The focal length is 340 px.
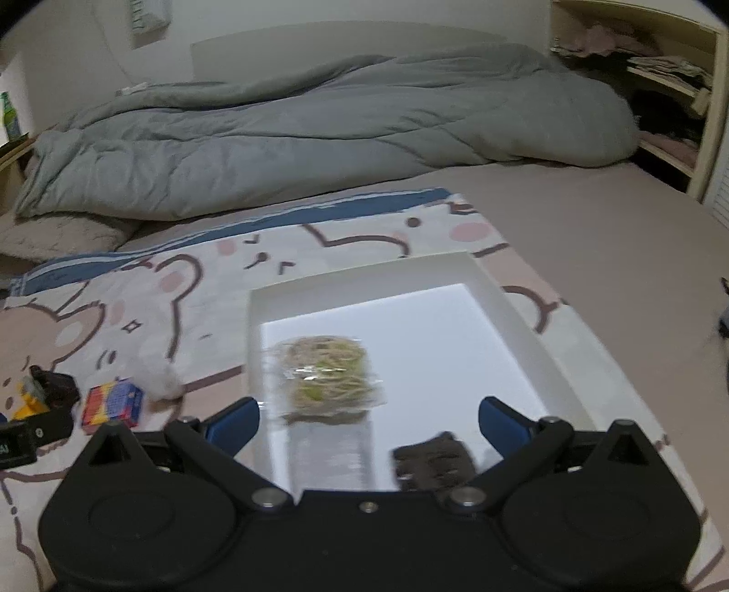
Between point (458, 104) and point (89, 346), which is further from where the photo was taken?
point (458, 104)

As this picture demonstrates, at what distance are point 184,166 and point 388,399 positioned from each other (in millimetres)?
636

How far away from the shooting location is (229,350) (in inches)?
14.62

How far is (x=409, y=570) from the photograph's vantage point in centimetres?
4.0

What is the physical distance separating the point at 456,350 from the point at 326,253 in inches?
9.49

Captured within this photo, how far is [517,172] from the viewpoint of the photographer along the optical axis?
73.6cm

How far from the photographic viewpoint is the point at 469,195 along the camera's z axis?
643 millimetres

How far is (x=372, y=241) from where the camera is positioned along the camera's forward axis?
513mm

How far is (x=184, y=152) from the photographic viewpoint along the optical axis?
61.0 centimetres

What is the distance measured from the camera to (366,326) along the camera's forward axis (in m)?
0.391

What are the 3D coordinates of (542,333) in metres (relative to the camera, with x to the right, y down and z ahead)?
(0.195, 0.019, 0.355)

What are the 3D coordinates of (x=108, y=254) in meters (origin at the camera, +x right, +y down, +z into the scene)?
(-0.527, -0.125, 0.523)

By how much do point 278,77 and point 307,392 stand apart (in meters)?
0.913

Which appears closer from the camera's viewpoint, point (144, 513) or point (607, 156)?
point (144, 513)

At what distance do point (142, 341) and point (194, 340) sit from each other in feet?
0.288

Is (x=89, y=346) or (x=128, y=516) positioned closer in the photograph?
(x=128, y=516)

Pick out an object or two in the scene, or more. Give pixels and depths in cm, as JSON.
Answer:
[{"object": "white box", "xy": [455, 341], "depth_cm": 37.0}]

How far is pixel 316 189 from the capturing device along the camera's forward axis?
2.175ft
